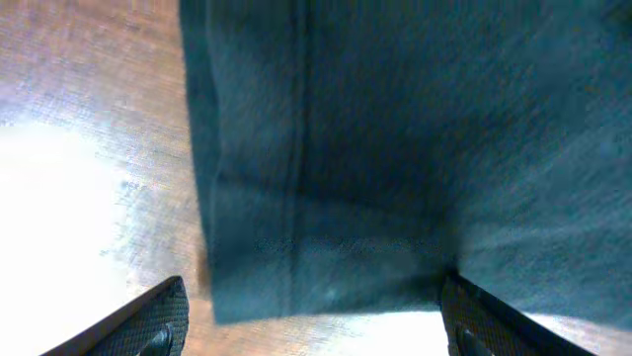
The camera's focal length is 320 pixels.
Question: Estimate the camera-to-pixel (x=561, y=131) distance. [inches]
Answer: The estimated depth of pixel (x=561, y=131) from the camera is 3.3 in.

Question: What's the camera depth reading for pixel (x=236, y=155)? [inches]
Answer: In camera coordinates, pixel (x=236, y=155) has a depth of 3.5 in.

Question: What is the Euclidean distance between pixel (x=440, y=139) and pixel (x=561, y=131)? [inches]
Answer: From pixel (x=440, y=139) to pixel (x=561, y=131) it is 1.2 in.

